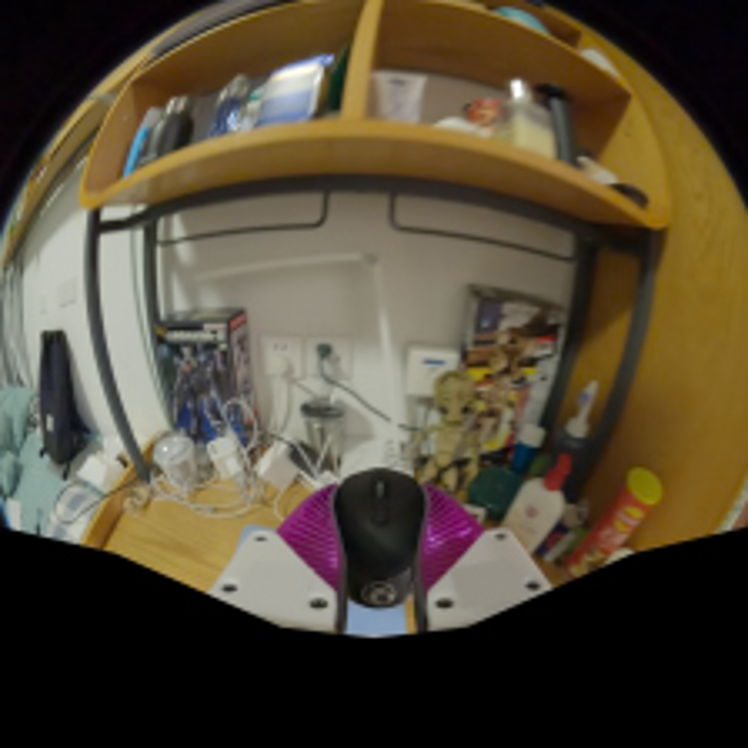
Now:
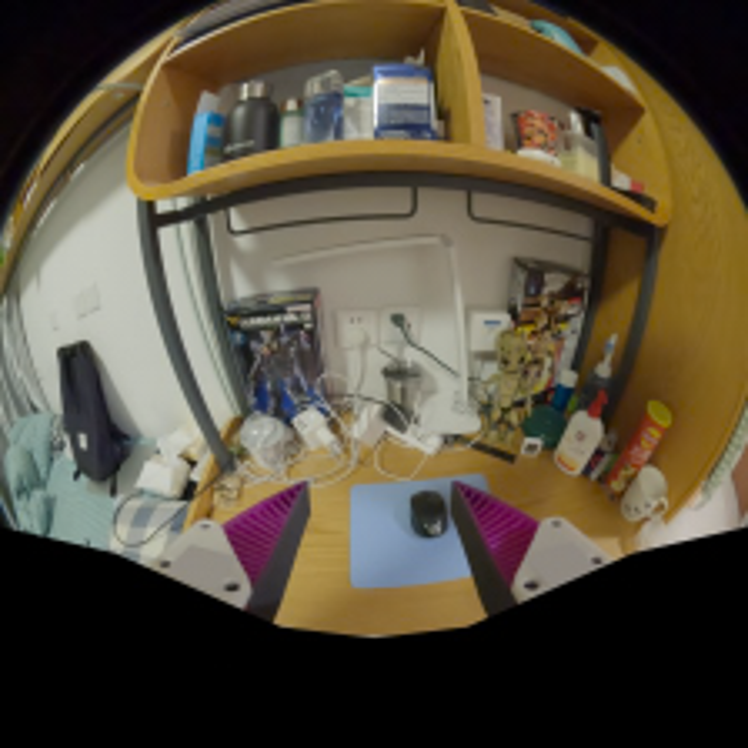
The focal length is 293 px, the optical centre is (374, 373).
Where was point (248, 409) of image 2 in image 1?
[175, 425]
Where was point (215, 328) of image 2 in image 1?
[151, 339]
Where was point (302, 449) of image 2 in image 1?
[214, 475]
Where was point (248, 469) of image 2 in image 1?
[160, 483]
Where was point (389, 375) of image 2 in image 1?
[308, 412]
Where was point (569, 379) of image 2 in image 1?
[533, 436]
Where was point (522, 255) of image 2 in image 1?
[480, 282]
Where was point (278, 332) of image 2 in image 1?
[196, 349]
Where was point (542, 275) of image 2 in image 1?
[500, 305]
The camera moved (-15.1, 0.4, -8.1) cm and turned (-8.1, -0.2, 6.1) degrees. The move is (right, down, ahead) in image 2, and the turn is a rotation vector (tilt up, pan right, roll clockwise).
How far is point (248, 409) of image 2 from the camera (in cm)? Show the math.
Match in image 1: (175, 425)
Lens distortion: too large to triangulate
Depth by eye ~ 67.1 cm
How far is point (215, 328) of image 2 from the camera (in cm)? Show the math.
Match in image 1: (151, 339)
Lens distortion: too large to triangulate
Depth by eye ~ 57.5 cm
